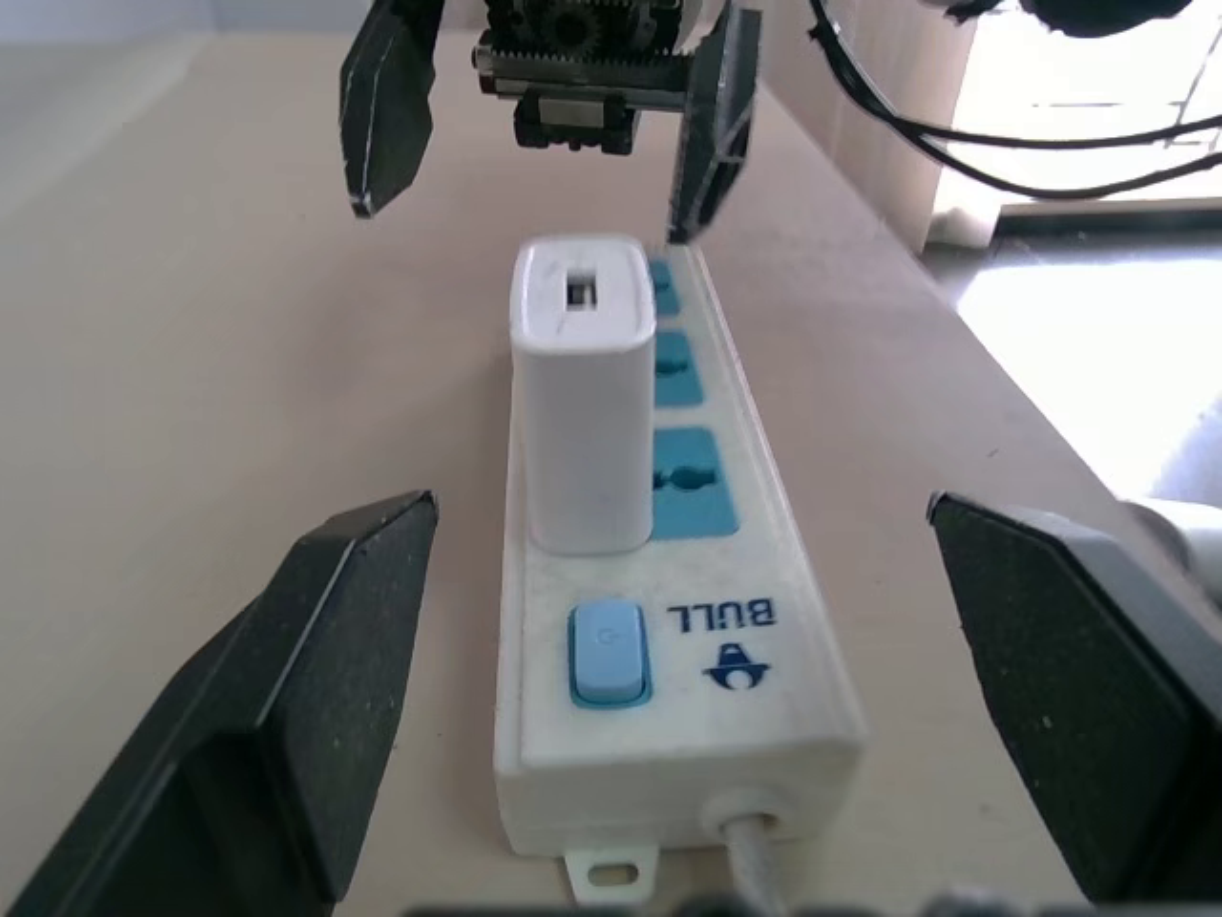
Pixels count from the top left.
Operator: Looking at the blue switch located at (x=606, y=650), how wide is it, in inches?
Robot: 0.5 inches.
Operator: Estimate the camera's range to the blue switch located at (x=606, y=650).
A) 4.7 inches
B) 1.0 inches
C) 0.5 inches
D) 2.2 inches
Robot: A)
